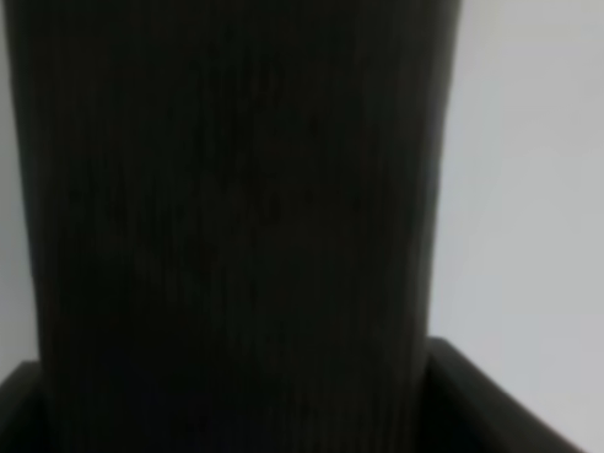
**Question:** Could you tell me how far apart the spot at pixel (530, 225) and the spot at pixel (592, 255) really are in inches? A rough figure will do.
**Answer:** They're about 1 in apart.

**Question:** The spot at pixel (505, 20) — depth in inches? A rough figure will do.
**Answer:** Its depth is about 10 in.

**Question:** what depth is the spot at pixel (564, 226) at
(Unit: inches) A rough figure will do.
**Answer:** That's 10 in.

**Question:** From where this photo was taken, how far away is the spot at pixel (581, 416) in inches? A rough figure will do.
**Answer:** 10 in, roughly.

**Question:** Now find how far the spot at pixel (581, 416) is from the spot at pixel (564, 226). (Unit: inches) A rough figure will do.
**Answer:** 3 in

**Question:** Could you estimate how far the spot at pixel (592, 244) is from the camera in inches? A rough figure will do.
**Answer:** Around 10 in.

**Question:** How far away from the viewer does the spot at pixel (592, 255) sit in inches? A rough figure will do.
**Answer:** 10 in, roughly.

